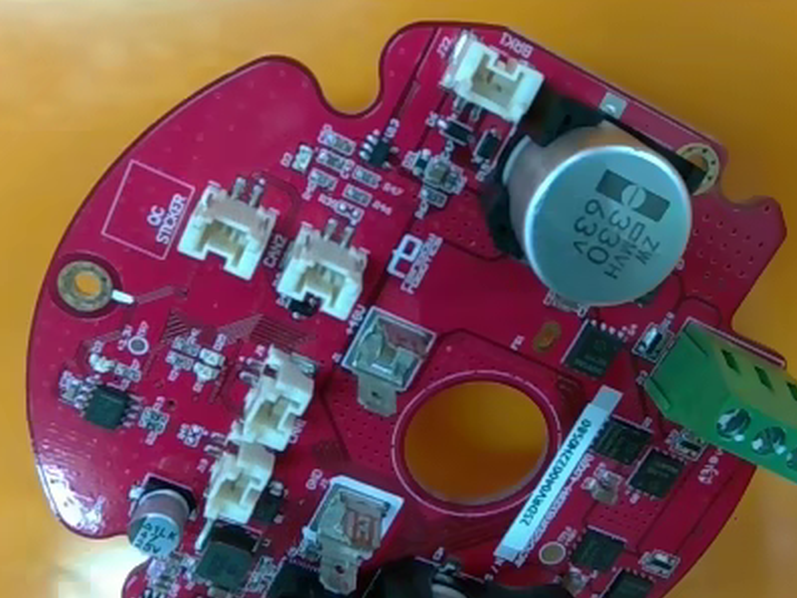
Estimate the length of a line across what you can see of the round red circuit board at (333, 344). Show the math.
Physical span ≈ 9.1 cm
Opposite edges: (28, 364), (729, 320)
Span in pixels = √((729 - 28)² + (364 - 320)²) = 702 px
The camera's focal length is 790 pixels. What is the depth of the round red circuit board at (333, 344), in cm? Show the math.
Depth = focal length · physical span / span in pixels = 790 · 9.1 / 702 = 10.2 cm
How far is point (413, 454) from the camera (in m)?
0.11
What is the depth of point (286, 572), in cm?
11.0
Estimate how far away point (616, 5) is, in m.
0.11
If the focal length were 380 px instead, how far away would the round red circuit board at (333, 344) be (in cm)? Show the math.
Depth = focal length · physical span / span in pixels = 380 · 9.1 / 702 = 4.9 cm
